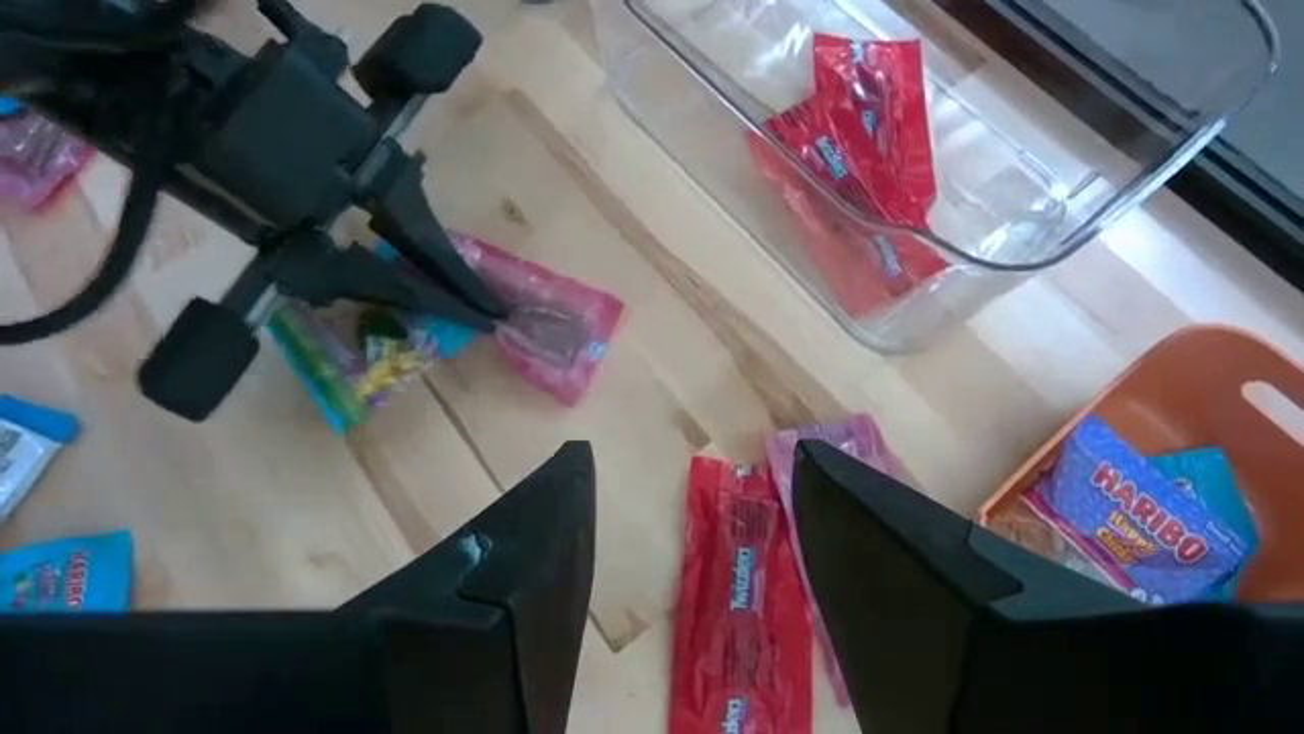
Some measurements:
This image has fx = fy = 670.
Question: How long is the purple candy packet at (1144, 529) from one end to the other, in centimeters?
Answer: Approx. 7.1 centimeters.

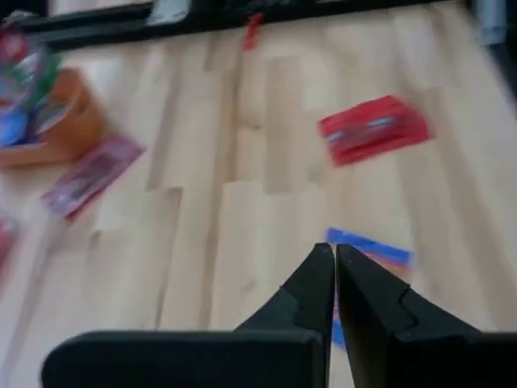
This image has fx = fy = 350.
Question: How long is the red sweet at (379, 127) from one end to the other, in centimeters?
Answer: Approx. 10.4 centimeters.

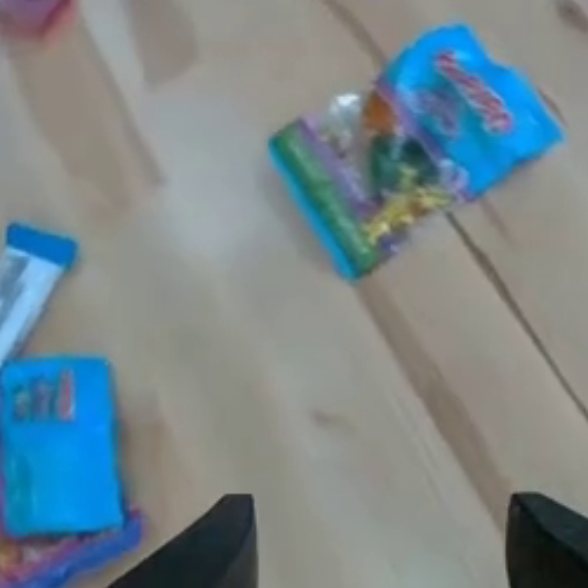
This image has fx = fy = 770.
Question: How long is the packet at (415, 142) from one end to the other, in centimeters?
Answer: Approx. 9.5 centimeters.

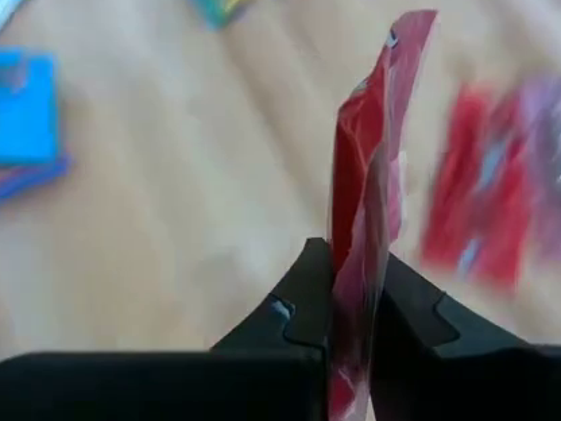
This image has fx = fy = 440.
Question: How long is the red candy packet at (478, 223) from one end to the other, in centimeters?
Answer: Approx. 11.0 centimeters.

